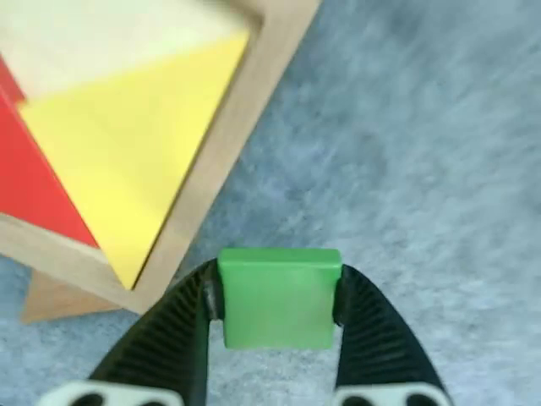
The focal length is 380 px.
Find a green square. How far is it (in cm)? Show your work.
Position in the image: (279, 309)
Endpoints: (223, 298), (334, 298)
Size in the image = 334 - 223 = 111 px
Actual size ≈ 3.4 cm
Distance = focal length × actual size / size in the image = 380 × 3.4 / 111 = 11.6 cm
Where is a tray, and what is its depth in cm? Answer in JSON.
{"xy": [241, 136], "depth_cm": 10.9}
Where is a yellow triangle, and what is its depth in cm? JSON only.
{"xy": [128, 144], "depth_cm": 11.2}
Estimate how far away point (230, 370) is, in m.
0.170
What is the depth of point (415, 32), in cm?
10.0
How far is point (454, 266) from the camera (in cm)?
13.8
